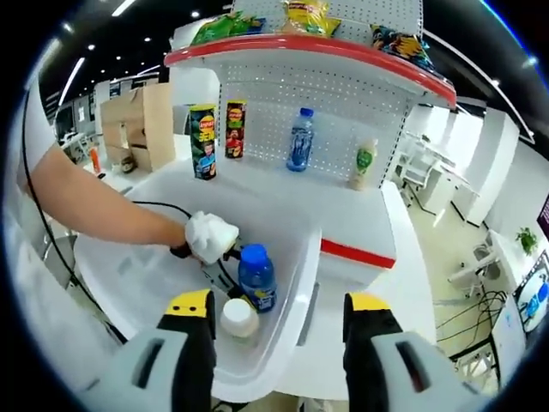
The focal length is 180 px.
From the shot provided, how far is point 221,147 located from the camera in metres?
0.71

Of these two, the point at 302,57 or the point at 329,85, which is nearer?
the point at 302,57

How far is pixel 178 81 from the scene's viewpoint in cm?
228.2

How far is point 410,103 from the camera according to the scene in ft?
1.32

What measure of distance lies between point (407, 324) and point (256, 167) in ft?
2.24

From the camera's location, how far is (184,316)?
0.07m

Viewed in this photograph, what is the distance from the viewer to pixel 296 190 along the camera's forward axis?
501mm

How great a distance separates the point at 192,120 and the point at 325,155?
1.504 feet

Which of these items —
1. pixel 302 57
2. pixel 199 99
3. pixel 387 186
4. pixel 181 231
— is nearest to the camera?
pixel 181 231

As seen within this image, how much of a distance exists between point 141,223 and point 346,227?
40.6cm

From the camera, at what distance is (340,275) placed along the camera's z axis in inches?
17.26

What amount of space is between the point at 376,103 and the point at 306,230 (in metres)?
0.49

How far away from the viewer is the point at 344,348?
30.2 centimetres

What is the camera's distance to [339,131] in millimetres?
563

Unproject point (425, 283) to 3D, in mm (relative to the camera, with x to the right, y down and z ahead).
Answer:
(502, 273, 449)

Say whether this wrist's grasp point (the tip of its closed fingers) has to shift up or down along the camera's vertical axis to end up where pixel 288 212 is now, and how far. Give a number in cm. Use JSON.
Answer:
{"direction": "up", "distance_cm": 4.5}

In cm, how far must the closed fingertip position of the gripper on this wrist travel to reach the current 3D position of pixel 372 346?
8.2

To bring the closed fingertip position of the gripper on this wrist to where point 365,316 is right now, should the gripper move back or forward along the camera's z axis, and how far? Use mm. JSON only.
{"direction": "back", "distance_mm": 56}

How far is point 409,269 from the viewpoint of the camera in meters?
0.50

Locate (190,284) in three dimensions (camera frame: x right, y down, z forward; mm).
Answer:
(-234, 197, 382)

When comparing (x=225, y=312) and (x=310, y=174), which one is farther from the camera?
(x=310, y=174)

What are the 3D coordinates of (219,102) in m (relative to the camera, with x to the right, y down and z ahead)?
(-0.264, -0.430, 0.628)

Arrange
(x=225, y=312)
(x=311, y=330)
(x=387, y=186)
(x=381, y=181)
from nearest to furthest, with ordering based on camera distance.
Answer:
(x=225, y=312)
(x=311, y=330)
(x=381, y=181)
(x=387, y=186)

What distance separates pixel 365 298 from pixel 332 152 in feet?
1.95

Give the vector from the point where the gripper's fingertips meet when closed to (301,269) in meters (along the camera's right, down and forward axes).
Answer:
(0.014, 0.031, 0.110)

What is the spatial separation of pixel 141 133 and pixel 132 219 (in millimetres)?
815
